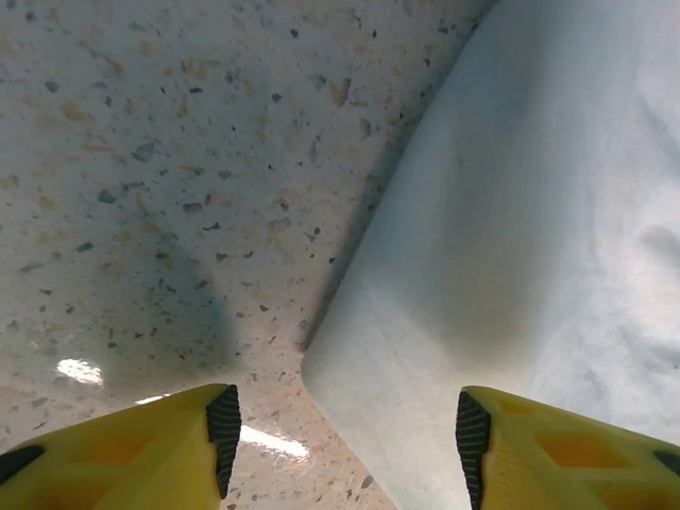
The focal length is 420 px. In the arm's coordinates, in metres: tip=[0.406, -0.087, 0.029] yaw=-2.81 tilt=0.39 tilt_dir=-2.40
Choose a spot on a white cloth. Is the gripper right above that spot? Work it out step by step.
White cloth: pixel (446, 319)
Spot straight below the gripper: (322, 364)
Offset right in the picture ≈ 0.037 m
Offset up in the picture ≈ 0.007 m
Picture right, in the arm's axes = (cos(yaw), sin(yaw)) = (cos(-2.81), sin(-2.81)) = (-0.946, -0.326)
Picture up, in the arm's axes = (-sin(yaw), cos(yaw)) = (0.326, -0.946)
Move = offset right × picture right + offset up × picture up = 0.037 × (-0.946, -0.326) + 0.007 × (0.326, -0.946) = (-0.033, -0.019) m
Target = tip + move = (0.406, -0.087) + (-0.033, -0.019) = (0.373, -0.106) m
Length of the move = √((-0.033)² + (-0.019)²) = 0.038 m
Lined up (within 0.02 m)? 0.038 ≥ 0.02, so no
